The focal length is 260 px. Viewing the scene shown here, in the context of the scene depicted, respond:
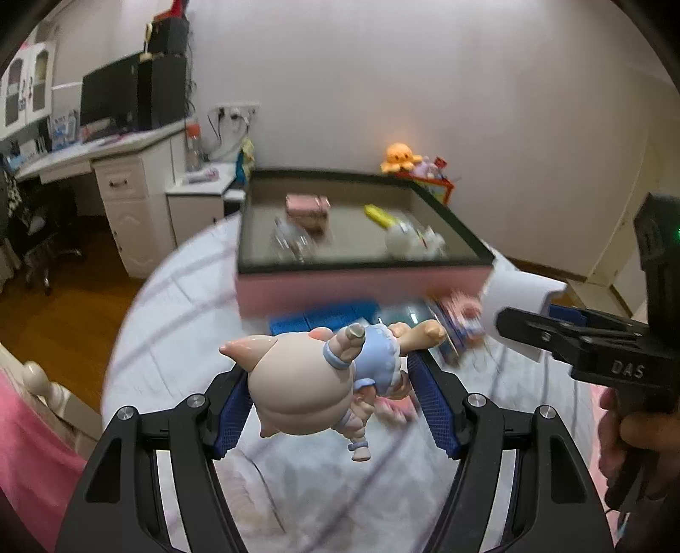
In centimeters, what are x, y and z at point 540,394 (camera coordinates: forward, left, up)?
(18.8, -21.4, -11.9)

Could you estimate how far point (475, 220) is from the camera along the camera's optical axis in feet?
5.10

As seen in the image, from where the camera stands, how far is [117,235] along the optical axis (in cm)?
92.3

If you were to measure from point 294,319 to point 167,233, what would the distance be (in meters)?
1.18

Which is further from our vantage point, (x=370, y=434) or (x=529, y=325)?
(x=370, y=434)

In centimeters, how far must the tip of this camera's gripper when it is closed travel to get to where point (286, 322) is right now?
9.1

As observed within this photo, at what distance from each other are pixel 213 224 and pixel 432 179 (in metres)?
1.09

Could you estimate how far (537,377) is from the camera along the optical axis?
0.20 meters

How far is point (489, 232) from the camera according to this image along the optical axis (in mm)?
1613

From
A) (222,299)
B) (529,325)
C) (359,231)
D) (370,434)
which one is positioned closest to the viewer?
(529,325)

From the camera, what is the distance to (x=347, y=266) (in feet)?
0.70

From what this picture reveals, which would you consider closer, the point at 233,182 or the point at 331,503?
the point at 331,503

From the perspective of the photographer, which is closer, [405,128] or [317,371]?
[317,371]

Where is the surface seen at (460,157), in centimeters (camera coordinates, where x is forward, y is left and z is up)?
(128.3, -73.8, 71.3)

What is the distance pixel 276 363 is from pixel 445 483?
0.16m

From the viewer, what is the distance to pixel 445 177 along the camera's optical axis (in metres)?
1.26

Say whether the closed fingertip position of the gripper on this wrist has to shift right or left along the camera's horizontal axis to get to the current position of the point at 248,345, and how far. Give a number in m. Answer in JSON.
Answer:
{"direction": "left", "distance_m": 0.029}

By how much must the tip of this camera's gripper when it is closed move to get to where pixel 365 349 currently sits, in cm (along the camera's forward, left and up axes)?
(-3.0, -1.3, 0.7)

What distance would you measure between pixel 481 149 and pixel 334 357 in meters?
1.66

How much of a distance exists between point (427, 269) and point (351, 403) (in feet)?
0.57

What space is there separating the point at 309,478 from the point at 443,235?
0.34 m

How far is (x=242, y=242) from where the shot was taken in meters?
0.24

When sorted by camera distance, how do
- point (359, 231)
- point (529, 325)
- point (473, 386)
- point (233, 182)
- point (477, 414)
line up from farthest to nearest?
point (233, 182)
point (359, 231)
point (473, 386)
point (529, 325)
point (477, 414)

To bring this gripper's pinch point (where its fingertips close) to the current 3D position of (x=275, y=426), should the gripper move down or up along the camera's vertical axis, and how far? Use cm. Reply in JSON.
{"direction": "down", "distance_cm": 1.8}

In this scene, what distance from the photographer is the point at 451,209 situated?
150.4cm

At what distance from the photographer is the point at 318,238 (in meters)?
0.33

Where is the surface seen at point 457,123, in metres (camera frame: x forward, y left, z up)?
(1.150, -0.689, 0.871)
